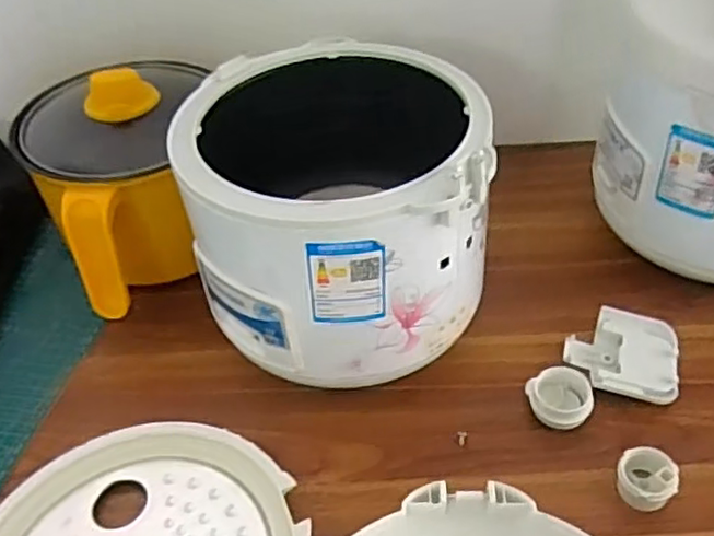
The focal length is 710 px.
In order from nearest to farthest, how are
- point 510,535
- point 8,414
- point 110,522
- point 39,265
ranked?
point 510,535 → point 110,522 → point 8,414 → point 39,265

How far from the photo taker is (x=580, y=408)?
48.0 cm

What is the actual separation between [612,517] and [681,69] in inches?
11.65

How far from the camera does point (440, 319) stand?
0.475 m

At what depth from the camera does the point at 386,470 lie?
0.470m

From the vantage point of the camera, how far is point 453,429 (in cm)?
48.5

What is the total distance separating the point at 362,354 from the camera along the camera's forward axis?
1.532ft

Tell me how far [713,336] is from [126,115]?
48.4 cm

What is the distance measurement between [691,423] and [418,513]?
21.1cm

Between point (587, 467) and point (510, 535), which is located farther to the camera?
point (587, 467)

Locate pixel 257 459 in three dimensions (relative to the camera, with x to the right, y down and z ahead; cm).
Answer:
(-6.4, 12.4, 46.5)

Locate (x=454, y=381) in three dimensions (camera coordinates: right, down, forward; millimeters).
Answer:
(70, 81, 509)

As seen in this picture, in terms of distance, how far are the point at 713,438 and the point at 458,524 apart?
0.197 meters

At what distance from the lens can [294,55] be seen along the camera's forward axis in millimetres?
532

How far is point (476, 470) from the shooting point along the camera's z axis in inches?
18.22

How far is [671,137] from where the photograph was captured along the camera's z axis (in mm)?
496

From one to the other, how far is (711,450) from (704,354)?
8.6cm

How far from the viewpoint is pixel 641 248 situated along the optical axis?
56.9 cm

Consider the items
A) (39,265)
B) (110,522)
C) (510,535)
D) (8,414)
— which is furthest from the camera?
(39,265)

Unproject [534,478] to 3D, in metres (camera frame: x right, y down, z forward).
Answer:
(0.115, 0.136, 0.456)

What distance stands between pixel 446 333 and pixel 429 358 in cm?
2.2

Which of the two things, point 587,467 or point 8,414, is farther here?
point 8,414

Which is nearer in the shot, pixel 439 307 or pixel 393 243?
pixel 393 243
